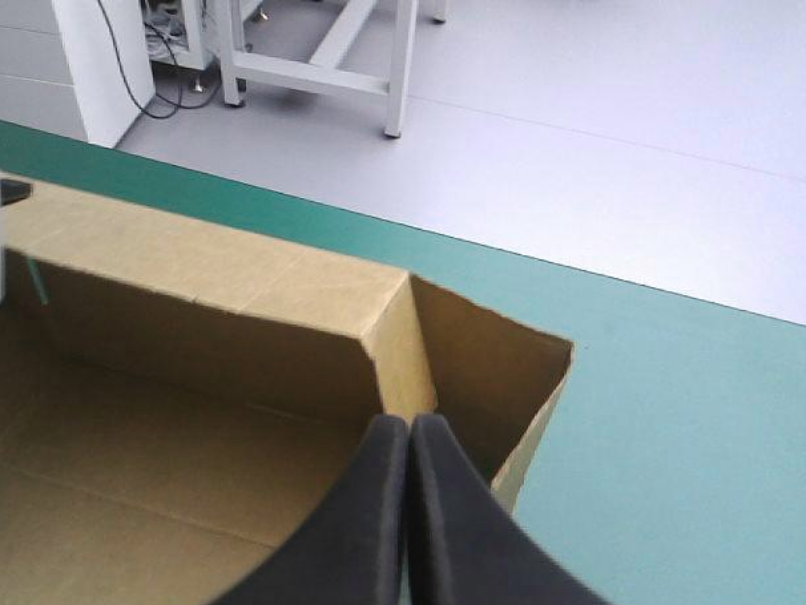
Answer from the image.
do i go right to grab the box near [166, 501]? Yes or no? No
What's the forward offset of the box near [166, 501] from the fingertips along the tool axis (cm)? 28.2
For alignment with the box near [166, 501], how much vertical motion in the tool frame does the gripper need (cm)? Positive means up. -23.5
